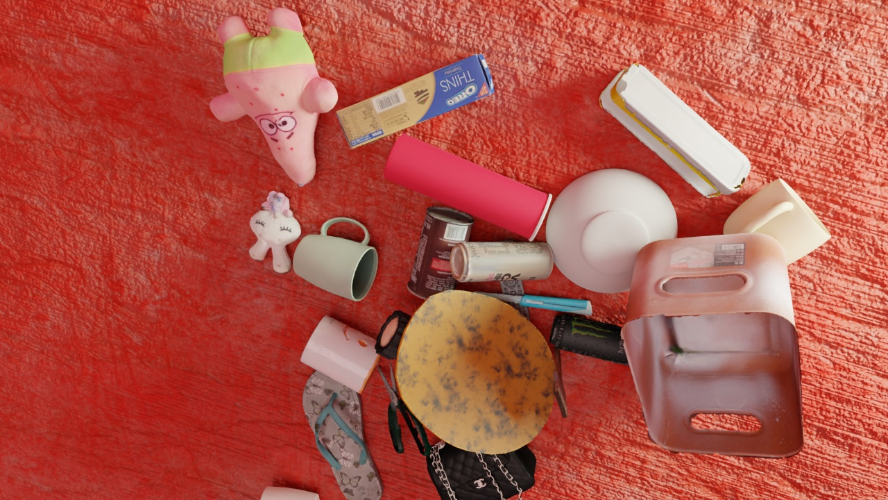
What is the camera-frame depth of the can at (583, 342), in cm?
91.4
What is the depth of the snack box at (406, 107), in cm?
84.9
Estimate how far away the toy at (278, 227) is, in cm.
95.0
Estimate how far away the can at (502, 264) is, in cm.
86.9
